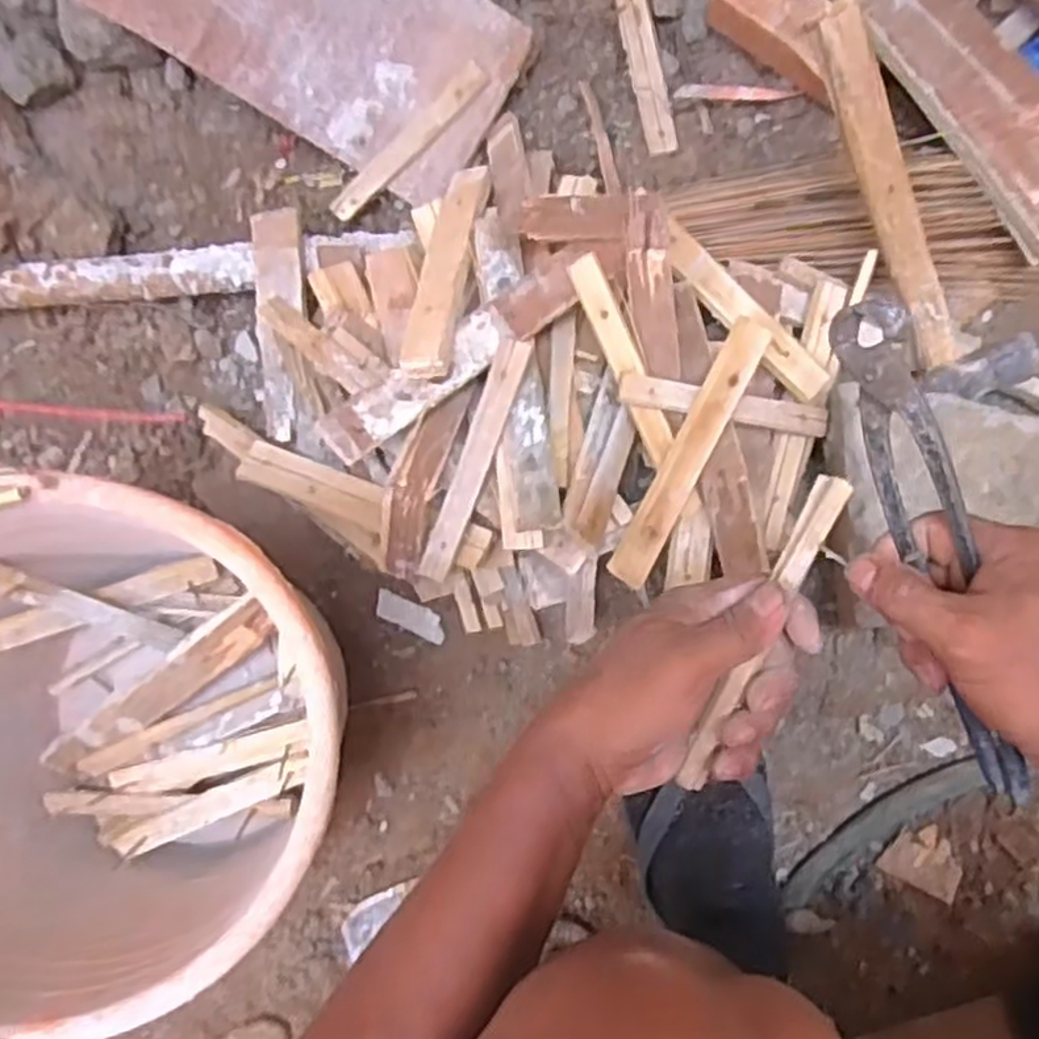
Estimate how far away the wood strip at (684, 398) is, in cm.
60.1
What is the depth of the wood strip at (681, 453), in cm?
59.2
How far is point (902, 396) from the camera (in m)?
0.367
